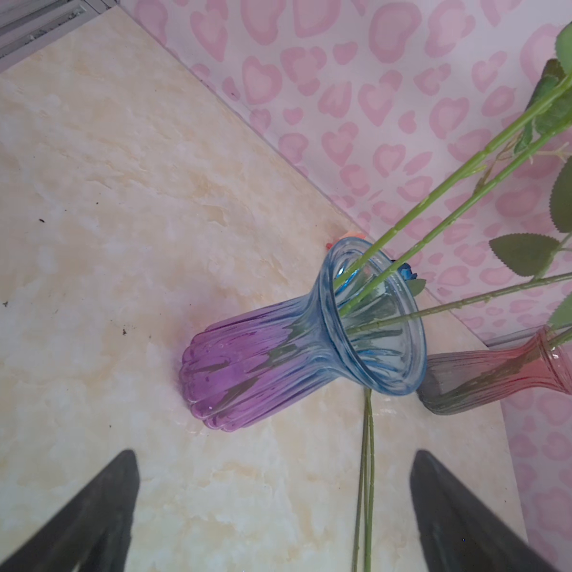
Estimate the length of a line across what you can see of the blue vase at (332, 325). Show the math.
Real size ≈ 21.8 cm
Endpoints: (183, 356), (416, 308)
Size in pixels = √((416 - 183)² + (356 - 308)²) = 238 px
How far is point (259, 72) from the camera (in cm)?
54.8
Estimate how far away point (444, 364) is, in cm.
57.4
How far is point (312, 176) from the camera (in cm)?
66.7
